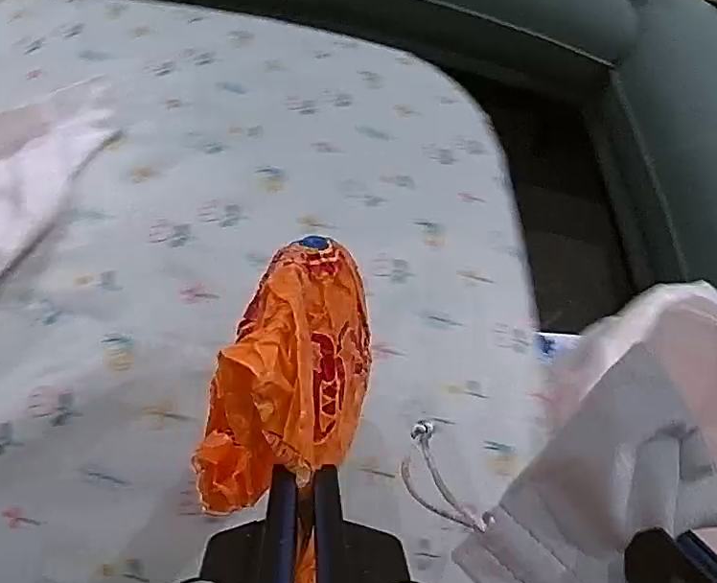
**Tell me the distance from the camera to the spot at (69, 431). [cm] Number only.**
22.8

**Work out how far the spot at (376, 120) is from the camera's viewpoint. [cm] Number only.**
39.0

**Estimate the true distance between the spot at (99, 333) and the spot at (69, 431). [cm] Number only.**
5.0

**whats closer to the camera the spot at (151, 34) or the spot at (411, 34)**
spot at (151, 34)

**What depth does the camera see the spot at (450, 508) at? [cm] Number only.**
26.8

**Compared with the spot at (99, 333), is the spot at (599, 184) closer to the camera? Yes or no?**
No

